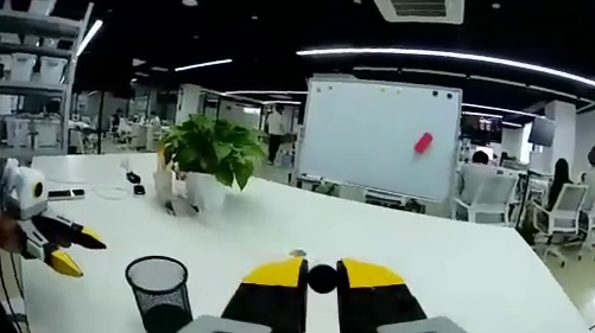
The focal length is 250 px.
Before I do anything, I need to know how wide the whiteboard at (364, 127) is.
About 609 mm.
Please report the distance between the lens and the whiteboard at (364, 127).
About 1428 mm.
